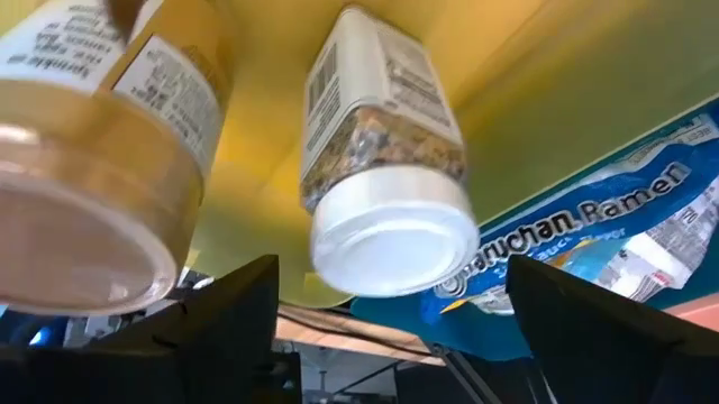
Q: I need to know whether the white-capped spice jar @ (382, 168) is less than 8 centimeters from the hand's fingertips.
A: Yep
